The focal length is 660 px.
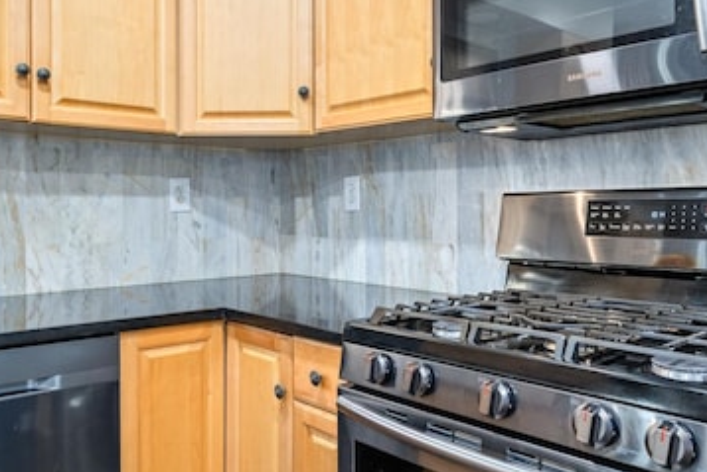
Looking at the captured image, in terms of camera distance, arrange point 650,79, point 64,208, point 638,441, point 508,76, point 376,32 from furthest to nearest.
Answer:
point 64,208 > point 376,32 > point 508,76 > point 650,79 > point 638,441

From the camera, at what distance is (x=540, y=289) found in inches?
65.8

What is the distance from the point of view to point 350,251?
2.26m

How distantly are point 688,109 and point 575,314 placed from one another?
0.47m

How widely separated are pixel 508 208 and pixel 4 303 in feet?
4.59

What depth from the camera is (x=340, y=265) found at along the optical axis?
2.30 m

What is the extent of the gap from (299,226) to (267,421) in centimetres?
95

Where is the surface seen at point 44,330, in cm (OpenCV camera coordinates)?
(-70, 21, 150)

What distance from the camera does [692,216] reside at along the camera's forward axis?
4.62 ft

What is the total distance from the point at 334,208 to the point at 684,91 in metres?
1.34

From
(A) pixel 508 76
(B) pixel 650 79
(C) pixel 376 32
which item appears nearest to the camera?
(B) pixel 650 79

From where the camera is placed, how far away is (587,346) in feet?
3.32

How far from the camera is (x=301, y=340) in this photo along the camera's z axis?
1.57 metres

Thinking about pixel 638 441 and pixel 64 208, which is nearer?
pixel 638 441

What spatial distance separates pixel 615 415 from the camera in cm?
91

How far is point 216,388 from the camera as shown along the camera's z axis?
5.88 feet

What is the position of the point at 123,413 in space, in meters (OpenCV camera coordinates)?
(-0.56, 0.43, 1.63)

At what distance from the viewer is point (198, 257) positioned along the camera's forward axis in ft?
7.76

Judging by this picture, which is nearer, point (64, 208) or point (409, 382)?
point (409, 382)

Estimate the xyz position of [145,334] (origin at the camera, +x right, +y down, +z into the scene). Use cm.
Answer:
(-52, 25, 166)

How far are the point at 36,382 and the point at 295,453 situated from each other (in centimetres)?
61

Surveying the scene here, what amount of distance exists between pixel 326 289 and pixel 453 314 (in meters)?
0.84

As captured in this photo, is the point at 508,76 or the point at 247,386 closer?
the point at 508,76
